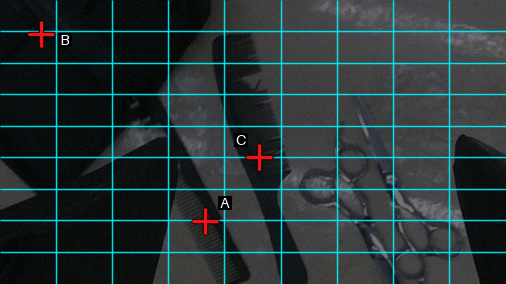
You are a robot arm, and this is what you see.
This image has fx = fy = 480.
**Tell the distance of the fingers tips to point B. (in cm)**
30.6

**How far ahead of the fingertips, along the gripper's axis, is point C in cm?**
11.3

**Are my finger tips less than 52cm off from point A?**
yes

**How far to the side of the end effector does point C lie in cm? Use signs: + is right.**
-4.4

